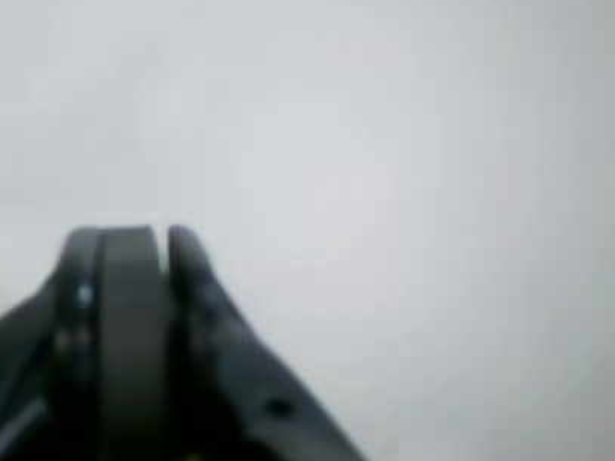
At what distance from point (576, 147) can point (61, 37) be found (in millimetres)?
92

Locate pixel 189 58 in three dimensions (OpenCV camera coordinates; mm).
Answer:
(-21, -30, 145)

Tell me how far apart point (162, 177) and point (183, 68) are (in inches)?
0.78

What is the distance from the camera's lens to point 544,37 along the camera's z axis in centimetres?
16.5

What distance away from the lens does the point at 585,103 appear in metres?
0.164

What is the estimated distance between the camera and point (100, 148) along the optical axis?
137 millimetres

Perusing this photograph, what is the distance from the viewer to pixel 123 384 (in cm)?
9.2

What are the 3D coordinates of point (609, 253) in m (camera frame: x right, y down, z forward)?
(0.050, 0.005, 0.156)

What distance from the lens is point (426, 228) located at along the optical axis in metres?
0.149

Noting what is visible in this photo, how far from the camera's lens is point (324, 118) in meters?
0.149

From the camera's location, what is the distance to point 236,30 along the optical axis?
14.9 centimetres

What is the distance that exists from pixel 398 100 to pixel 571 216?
3.6cm

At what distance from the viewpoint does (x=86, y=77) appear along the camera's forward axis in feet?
0.458

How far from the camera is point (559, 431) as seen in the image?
145 mm

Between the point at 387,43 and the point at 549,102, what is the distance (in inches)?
1.21

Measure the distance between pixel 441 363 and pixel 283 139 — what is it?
0.046m

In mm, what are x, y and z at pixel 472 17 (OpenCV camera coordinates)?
(28, -37, 162)
